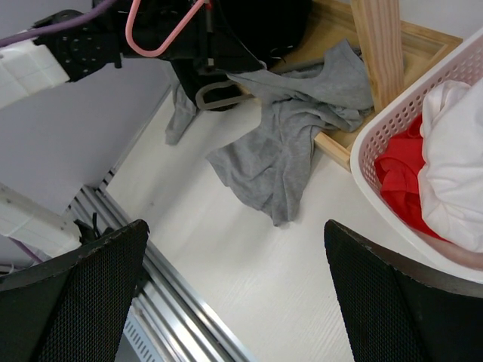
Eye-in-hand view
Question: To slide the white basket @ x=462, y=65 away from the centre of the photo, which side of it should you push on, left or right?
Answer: left

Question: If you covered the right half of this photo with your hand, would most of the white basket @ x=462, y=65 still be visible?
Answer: no

